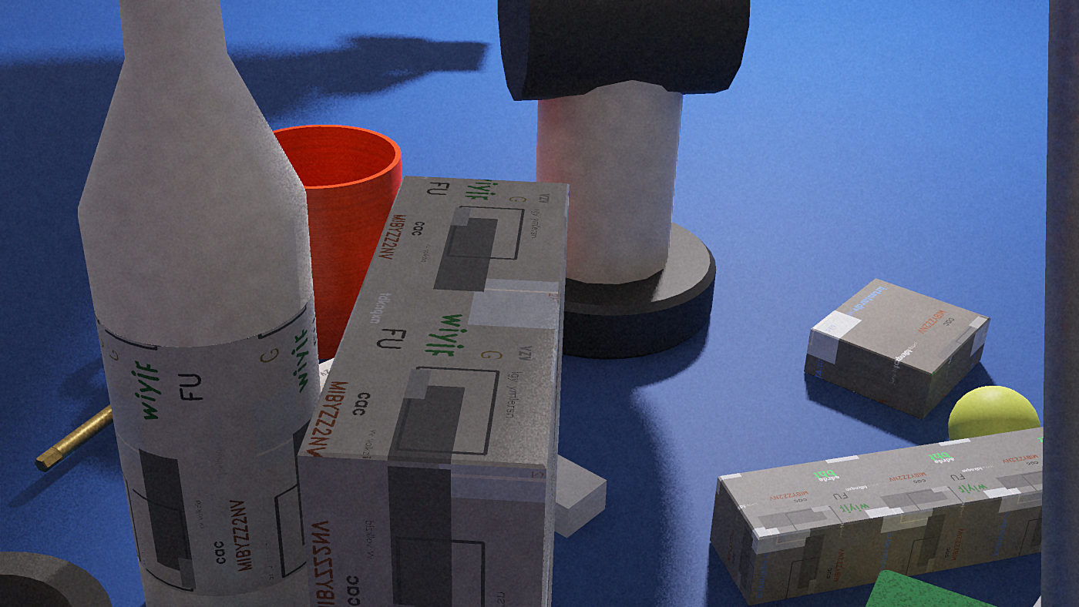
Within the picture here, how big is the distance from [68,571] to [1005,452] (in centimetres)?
40.3

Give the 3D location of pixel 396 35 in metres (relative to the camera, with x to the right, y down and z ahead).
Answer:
(-0.142, -0.266, 1.204)

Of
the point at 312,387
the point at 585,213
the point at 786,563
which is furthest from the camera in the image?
the point at 585,213

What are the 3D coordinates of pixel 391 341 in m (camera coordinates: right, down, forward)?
(-0.039, 0.010, 0.319)

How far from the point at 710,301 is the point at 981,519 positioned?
0.749 feet

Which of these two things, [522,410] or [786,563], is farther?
[786,563]

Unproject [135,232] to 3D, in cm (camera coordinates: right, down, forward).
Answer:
(-12.8, -2.3, 38.6)

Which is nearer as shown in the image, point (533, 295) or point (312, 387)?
point (533, 295)

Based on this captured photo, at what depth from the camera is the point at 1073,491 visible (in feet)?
0.812

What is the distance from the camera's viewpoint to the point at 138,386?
0.415 metres

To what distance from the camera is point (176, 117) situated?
38.1 cm

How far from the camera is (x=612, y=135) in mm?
647

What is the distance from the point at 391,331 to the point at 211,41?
126 mm

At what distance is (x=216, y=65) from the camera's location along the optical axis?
1.271 ft

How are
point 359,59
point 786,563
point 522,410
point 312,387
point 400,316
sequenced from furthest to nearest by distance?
point 359,59
point 786,563
point 312,387
point 400,316
point 522,410

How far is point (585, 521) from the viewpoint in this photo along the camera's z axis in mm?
560

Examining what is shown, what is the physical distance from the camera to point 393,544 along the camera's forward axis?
0.288m

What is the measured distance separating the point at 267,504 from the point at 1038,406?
0.427 meters

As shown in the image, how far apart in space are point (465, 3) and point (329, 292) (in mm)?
724

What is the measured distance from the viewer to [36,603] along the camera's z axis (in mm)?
458

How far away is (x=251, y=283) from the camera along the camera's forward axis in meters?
0.401

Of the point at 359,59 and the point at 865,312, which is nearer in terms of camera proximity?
the point at 865,312

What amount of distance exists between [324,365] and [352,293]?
0.188 ft
